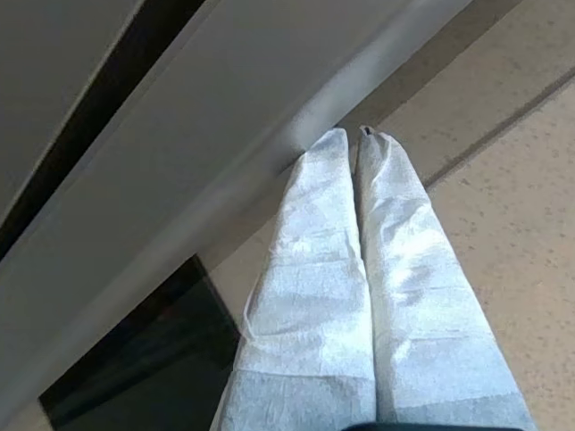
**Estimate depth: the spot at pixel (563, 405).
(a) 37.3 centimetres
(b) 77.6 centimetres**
a

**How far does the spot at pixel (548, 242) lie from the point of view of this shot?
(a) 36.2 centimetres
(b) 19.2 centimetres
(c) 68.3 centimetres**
a

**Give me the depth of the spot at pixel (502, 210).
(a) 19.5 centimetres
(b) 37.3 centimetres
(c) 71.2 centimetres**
b

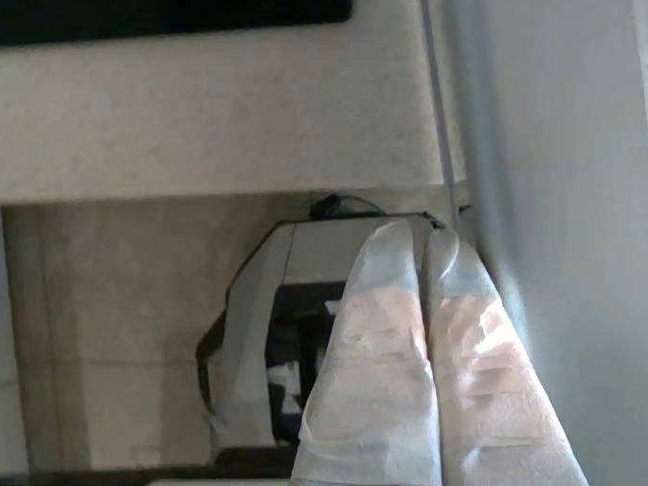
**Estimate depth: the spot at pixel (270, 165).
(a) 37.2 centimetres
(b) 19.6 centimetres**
a

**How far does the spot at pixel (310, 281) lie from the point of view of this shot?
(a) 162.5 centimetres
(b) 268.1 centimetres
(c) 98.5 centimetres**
c

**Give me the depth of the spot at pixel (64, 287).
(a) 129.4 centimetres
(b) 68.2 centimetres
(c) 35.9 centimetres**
a

